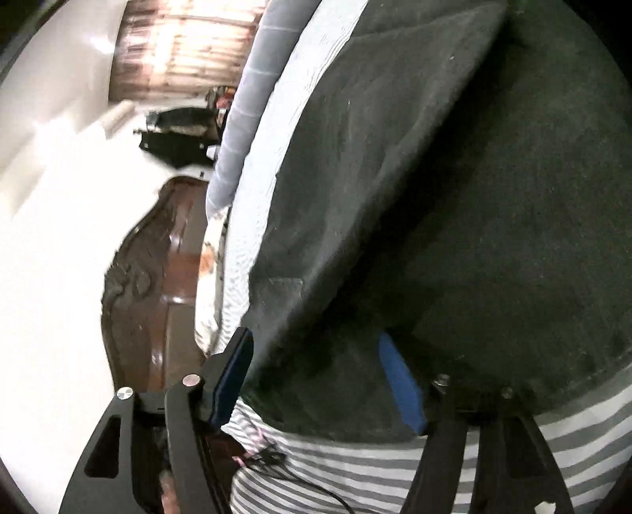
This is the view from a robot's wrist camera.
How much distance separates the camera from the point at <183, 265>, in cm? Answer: 138.6 centimeters
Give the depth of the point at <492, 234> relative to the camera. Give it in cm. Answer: 7.3 centimeters
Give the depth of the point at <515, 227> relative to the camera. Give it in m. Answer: 0.064 meters
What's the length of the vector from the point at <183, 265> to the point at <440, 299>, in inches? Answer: 61.6 inches
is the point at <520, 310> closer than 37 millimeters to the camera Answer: Nope
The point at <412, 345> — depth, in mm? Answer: 105 millimeters
